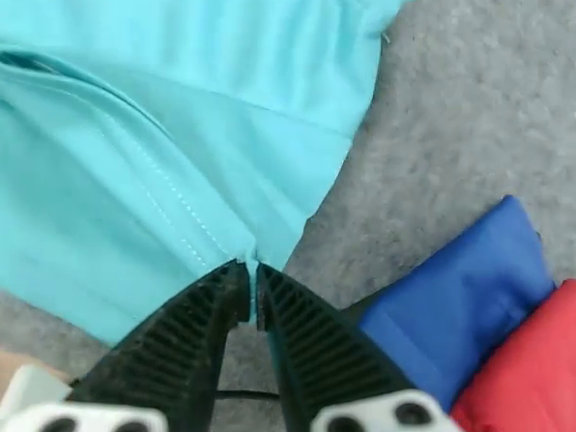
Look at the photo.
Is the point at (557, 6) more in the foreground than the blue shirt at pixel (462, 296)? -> No.
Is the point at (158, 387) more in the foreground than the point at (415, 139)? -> Yes.
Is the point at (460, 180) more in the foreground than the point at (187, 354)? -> No.
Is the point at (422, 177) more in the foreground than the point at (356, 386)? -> No.
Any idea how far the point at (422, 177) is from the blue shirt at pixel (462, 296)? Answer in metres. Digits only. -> 0.065
